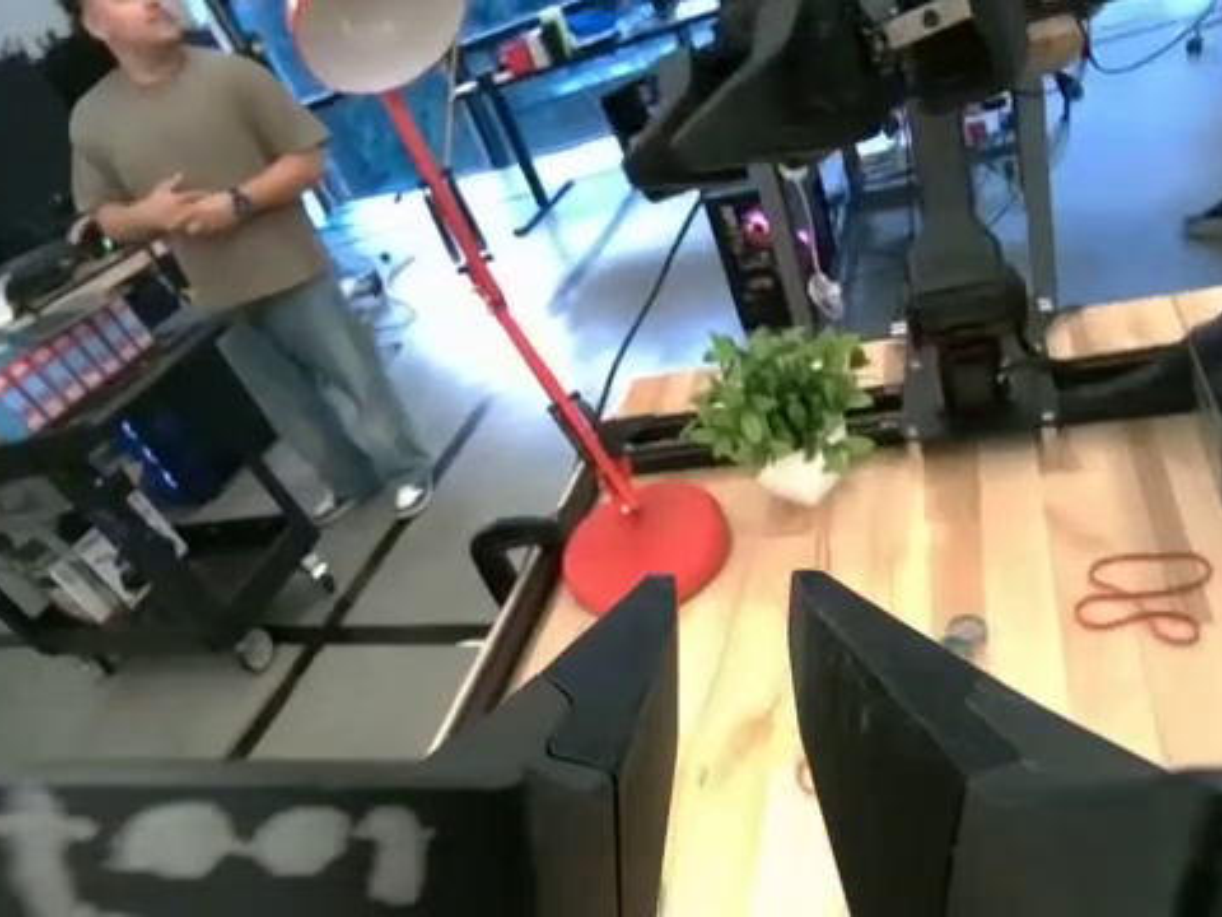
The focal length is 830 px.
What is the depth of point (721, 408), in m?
0.65
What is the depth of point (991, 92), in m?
0.28
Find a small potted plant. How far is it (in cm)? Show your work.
Location: (770, 421)
Opposite edges: (768, 488), (806, 332)
Apparent size = √((806 − 768)² + (488 − 332)²) = 161 px
Real size ≈ 13.4 cm
Distance from the camera = focal length × real size / apparent size = 830 × 13.4 / 161 = 69.1 cm
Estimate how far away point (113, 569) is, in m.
2.36
